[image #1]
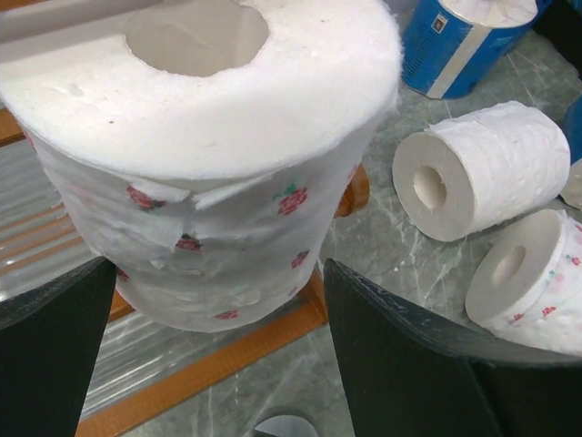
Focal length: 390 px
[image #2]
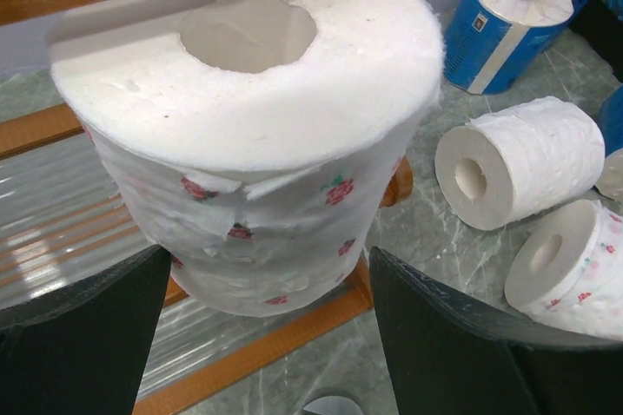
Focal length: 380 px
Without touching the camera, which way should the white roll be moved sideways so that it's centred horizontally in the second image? left
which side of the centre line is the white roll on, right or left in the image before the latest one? right
